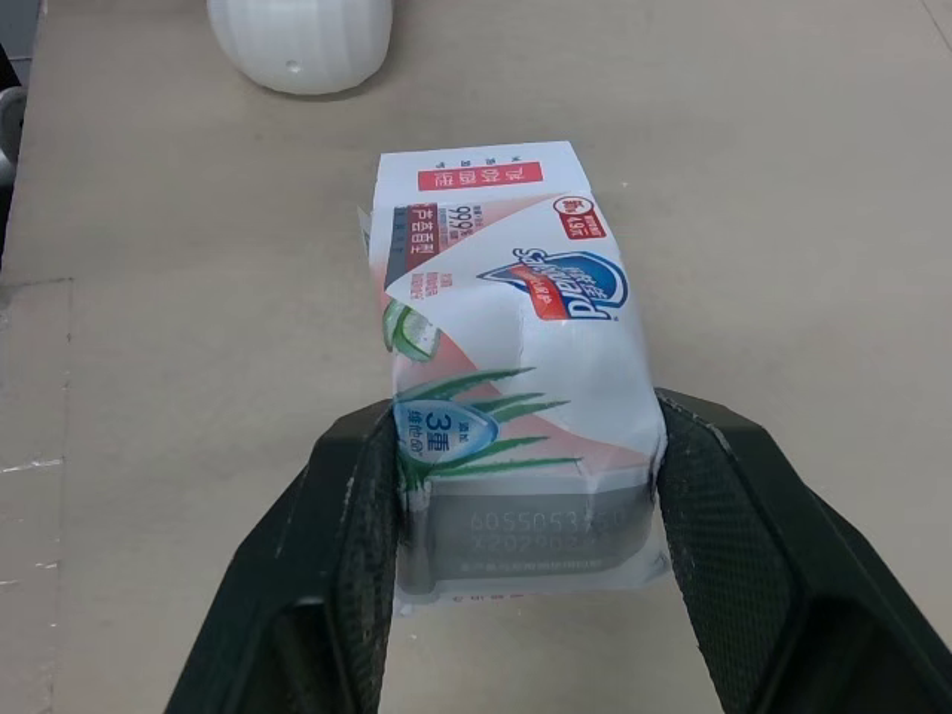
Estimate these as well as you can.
Prompt: Looking at the picture, what's the actual width of the pack at (x=506, y=335) (cm)?
Response: 4.0

Prompt: What distance is the pack at (x=506, y=335) from the camera at (cm)?
Response: 9.0

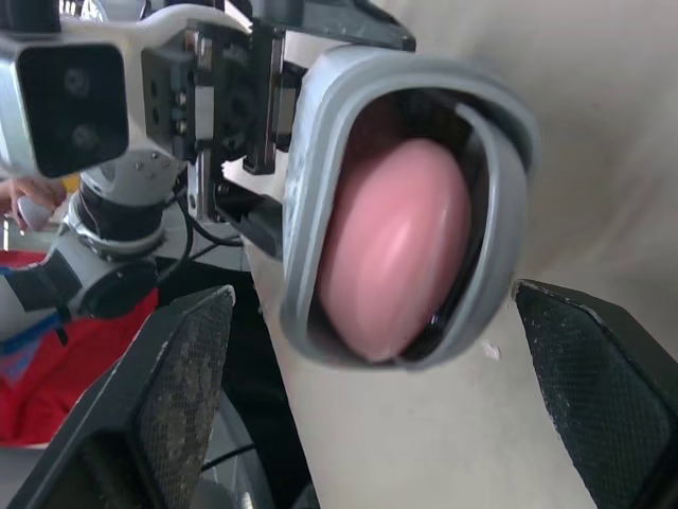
Prompt: Looking at the picture, what's the actual width of the pink soap bar at (x=393, y=248) (cm)?
Response: 2.5

Prompt: What distance is the pink soap bar at (x=393, y=248) from the camera at (cm)?
Response: 7.0

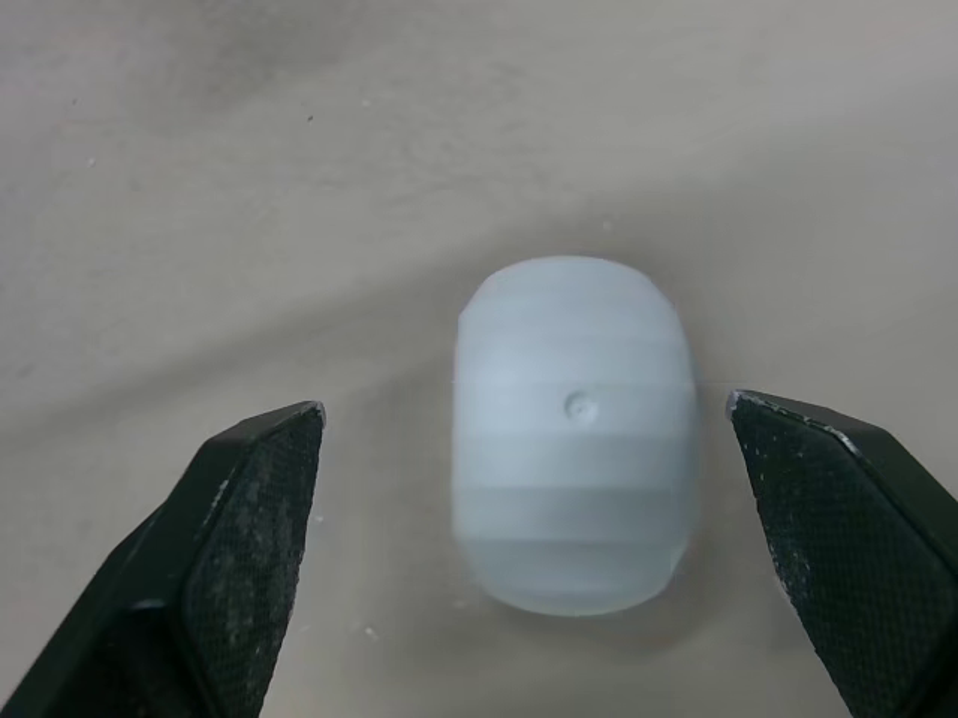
Prompt: Looking at the picture, what's the actual width of the lid at (x=578, y=431) (cm)?
Response: 3.8

Prompt: What distance is the lid at (x=578, y=431) from the camera at (cm)?
Response: 8.6

